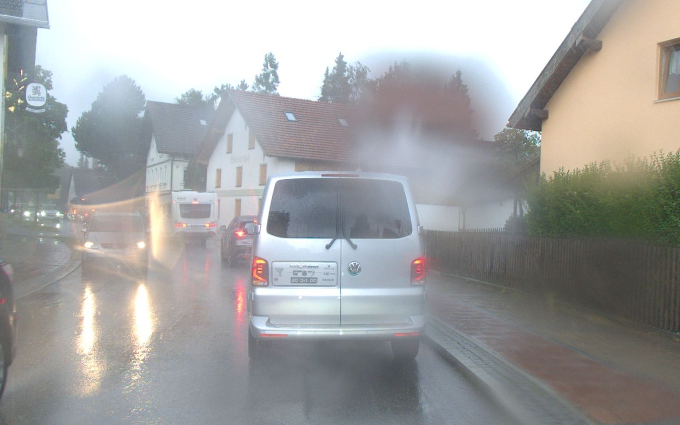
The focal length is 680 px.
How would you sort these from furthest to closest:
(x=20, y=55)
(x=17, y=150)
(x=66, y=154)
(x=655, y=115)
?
1. (x=66, y=154)
2. (x=17, y=150)
3. (x=20, y=55)
4. (x=655, y=115)

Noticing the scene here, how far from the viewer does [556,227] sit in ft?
38.9

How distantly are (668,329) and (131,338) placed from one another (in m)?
6.75

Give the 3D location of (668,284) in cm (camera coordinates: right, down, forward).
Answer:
(411, 86, 846)

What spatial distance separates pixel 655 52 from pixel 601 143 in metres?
2.28

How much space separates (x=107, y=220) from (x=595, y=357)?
606 inches

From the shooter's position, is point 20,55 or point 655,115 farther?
point 20,55

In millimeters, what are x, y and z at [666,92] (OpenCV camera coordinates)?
(6960, -2442, 14467)

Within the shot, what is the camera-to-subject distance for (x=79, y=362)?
286 inches

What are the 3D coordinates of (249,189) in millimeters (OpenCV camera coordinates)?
(-5933, -1435, 44831)

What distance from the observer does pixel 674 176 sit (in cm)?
852

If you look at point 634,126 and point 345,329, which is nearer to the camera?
point 345,329

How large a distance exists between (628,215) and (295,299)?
550cm

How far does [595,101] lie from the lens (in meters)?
16.1

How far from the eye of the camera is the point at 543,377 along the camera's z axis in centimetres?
630

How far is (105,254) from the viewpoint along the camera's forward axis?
19258 mm

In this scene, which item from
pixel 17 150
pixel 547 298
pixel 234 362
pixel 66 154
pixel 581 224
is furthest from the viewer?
pixel 66 154

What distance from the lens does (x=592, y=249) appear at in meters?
10.4

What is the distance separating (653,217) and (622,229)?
802 millimetres

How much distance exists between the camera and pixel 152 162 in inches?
2921

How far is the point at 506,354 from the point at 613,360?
1.08 m

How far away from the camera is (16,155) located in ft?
118

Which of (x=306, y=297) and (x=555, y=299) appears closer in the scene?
(x=306, y=297)
